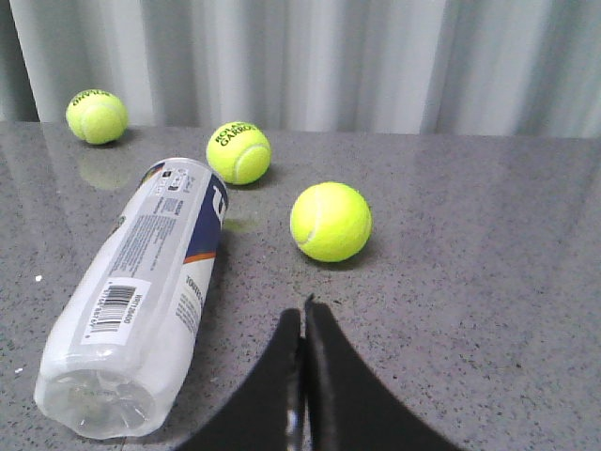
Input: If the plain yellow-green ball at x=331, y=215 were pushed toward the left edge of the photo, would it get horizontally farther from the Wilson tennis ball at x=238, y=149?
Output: no
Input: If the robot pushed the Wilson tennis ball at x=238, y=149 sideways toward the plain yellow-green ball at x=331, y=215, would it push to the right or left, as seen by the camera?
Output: right
